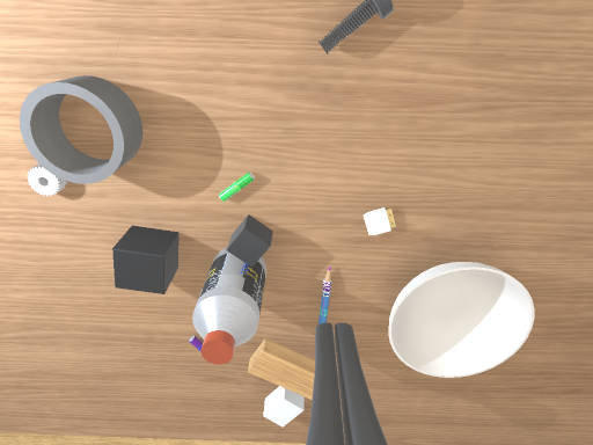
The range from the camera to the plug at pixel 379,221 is 45 cm.
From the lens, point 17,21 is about 37 cm away.
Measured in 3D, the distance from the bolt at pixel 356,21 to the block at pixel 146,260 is 31 cm.
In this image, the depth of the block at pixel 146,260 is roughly 42 cm.
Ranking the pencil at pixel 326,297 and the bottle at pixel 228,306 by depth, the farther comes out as the pencil.
